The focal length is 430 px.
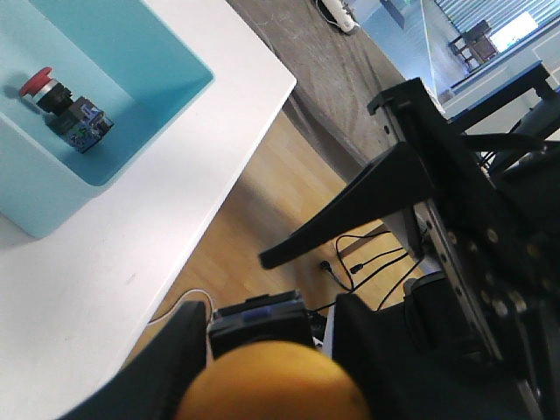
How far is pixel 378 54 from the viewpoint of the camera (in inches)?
50.31

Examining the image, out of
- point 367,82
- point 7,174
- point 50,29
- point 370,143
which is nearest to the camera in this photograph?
point 7,174

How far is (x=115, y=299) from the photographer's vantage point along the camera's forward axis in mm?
367

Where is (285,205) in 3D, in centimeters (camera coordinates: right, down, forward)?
(2.2, 5.9, 174.3)

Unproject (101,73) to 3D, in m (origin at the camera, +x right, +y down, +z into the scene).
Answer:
(-0.194, -0.127, 0.469)

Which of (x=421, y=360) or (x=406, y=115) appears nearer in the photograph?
(x=421, y=360)

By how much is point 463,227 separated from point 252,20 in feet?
2.357

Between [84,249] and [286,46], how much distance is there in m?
0.623

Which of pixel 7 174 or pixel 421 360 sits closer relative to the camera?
pixel 421 360

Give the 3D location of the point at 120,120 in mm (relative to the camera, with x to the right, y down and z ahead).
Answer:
(-170, -75, 458)

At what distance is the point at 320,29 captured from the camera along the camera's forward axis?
1034mm

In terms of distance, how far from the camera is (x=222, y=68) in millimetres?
649

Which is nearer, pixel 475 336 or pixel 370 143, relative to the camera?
pixel 475 336

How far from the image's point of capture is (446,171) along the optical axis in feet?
0.598

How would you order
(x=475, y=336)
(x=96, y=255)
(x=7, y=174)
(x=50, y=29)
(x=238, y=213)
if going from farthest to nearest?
(x=238, y=213)
(x=50, y=29)
(x=96, y=255)
(x=7, y=174)
(x=475, y=336)

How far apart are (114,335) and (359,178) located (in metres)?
0.278

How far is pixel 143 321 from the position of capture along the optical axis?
37.6 cm

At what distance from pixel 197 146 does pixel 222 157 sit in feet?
0.125

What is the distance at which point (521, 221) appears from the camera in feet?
0.573

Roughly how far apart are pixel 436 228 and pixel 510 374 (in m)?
0.065

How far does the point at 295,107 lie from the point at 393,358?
0.811 meters

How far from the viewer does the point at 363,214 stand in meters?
0.174

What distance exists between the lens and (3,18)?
1.359 ft
